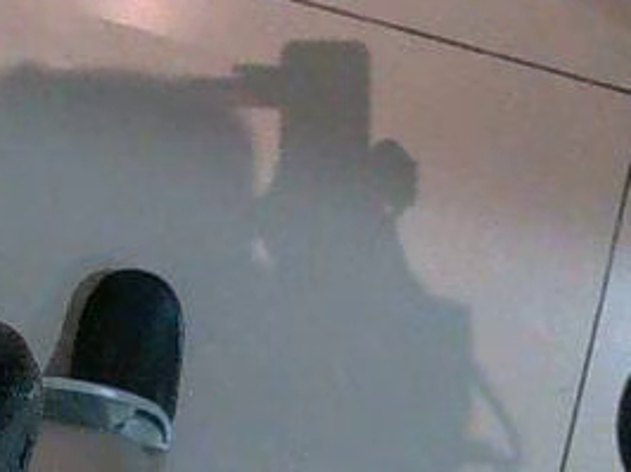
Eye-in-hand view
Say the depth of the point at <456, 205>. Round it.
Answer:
65 centimetres
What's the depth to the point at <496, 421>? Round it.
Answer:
66 centimetres
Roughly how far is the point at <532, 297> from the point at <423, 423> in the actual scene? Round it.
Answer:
11 centimetres
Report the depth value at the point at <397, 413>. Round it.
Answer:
65 centimetres
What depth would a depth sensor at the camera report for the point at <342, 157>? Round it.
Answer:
64 centimetres
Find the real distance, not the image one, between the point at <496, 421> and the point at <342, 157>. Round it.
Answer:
21 centimetres
